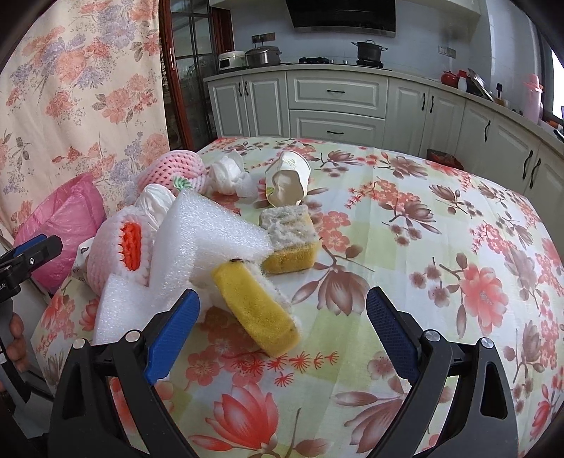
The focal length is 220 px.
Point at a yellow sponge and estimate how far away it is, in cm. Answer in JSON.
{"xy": [259, 310], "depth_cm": 11.3}
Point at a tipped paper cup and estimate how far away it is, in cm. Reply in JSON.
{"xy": [287, 183], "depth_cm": 24.2}
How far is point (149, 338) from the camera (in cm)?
6.7
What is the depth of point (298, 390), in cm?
12.1
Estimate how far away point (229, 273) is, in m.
0.134
